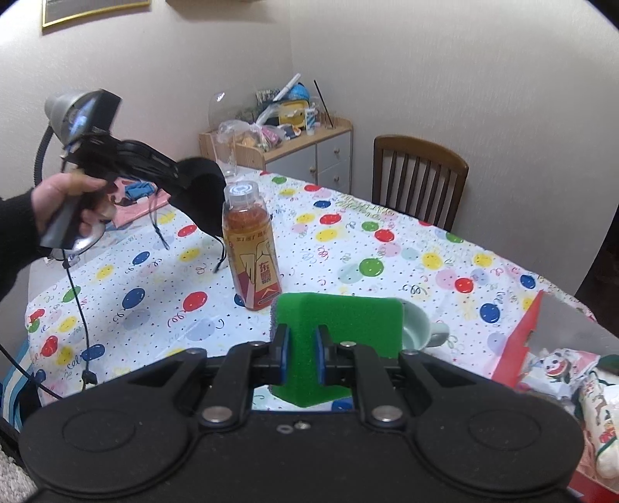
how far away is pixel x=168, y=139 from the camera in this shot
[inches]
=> 35.6 in
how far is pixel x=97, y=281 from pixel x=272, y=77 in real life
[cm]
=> 117.4 cm
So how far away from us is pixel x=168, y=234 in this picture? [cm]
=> 61.9 cm
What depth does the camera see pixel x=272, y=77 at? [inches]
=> 45.6 in
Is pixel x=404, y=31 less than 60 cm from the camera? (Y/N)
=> N
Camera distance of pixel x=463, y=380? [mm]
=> 70 mm
